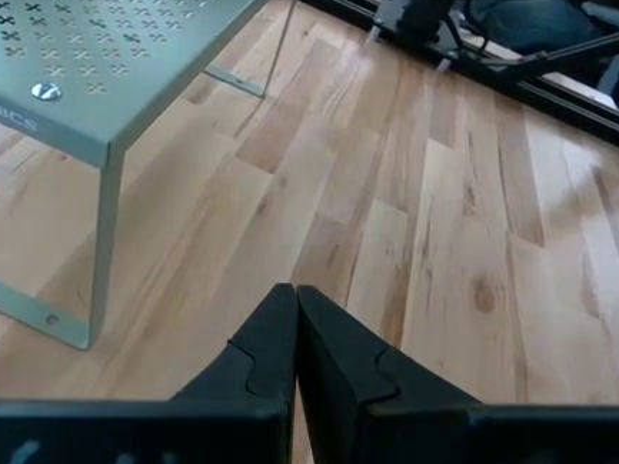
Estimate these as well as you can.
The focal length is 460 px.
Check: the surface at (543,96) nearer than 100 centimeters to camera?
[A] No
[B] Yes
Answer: [B] Yes
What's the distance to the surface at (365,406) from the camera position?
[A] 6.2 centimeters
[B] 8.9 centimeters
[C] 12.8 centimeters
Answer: [A] 6.2 centimeters
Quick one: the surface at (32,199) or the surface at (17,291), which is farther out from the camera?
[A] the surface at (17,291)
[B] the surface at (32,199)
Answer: [B] the surface at (32,199)
